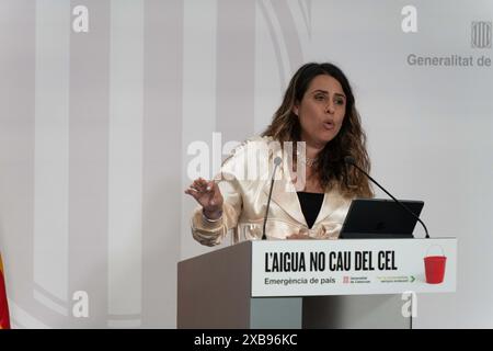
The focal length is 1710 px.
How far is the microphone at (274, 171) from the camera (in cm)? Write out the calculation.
Edge pixels: (278, 156), (264, 240)
Real span parallel to the image plane ≈ 32.0 cm
Span in the image = √((278 - 264)² + (240 - 156)²) = 85 px
Distance from the camera = focal length × real span / span in the image = 1710 × 32.0 / 85 = 643.8 cm
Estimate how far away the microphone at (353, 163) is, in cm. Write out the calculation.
Edge pixels: (347, 156), (428, 231)
Real span parallel to the image plane ≈ 34.2 cm
Span in the image = √((428 - 347)² + (231 - 156)²) = 110 px
Distance from the camera = focal length × real span / span in the image = 1710 × 34.2 / 110 = 531.7 cm
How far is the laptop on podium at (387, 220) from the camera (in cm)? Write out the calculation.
Edge pixels: (344, 219), (417, 219)
Real span parallel to the image plane ≈ 22.3 cm
Span in the image = 417 - 344 = 73 px
Distance from the camera = focal length × real span / span in the image = 1710 × 22.3 / 73 = 522.4 cm
